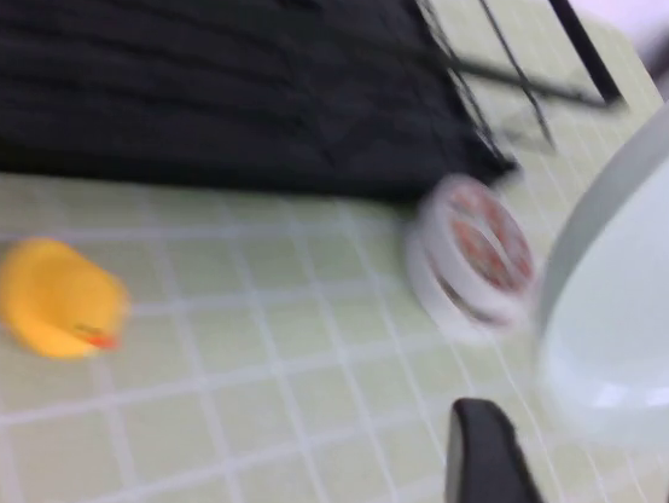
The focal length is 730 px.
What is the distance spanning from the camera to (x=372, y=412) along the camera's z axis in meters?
0.409

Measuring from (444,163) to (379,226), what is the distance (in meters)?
0.084

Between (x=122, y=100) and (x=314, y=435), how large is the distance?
20.1 centimetres

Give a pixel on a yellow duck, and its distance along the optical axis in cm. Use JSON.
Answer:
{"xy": [57, 299], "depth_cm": 29.4}

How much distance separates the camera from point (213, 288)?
38.3 centimetres

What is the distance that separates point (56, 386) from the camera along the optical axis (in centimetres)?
30.6

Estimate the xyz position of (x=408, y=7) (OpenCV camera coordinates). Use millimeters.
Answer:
(63, -209, 639)

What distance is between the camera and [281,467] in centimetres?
35.5

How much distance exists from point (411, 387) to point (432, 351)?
38 millimetres

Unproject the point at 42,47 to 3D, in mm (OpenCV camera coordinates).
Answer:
(-148, -104, 373)

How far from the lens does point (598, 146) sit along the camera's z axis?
2.646 ft

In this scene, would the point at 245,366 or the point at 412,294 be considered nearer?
the point at 245,366

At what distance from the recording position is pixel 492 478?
0.281 ft

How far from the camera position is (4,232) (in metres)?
0.326

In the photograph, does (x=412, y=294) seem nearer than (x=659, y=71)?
Yes

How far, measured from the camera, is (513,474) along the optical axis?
8.7 cm

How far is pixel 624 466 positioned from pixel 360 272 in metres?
0.253

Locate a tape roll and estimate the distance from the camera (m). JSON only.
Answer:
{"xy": [472, 250], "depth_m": 0.513}

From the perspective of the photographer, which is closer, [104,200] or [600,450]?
[104,200]
